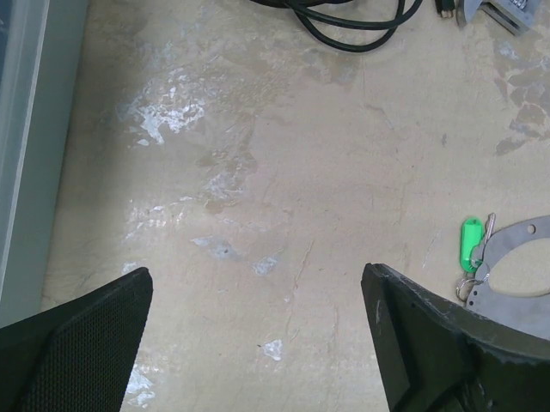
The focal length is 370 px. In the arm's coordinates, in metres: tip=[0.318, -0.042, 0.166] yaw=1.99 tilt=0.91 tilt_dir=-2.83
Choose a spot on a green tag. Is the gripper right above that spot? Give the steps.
Green tag: at (473, 227)
Going straight down, the gripper lands at: (244, 251)
Error right in the image ≈ 0.202 m
Error up in the image ≈ 0.021 m
Image right, in the arm's axes = (cos(yaw), sin(yaw)) = (cos(1.99), sin(1.99)) = (-0.407, 0.913)
Image up, in the arm's axes = (-sin(yaw), cos(yaw)) = (-0.913, -0.407)
Move = error right * image right + error up * image up = 0.202 * (-0.407, 0.913) + 0.021 * (-0.913, -0.407) = (-0.101, 0.176) m
Target = tip + move = (0.318, -0.042) + (-0.101, 0.176) = (0.217, 0.134) m
Distance to move = sqrt((-0.101)^2 + 0.176^2) = 0.203 m
Lined up (within 0.02 m)? 0.203 >= 0.02, so no
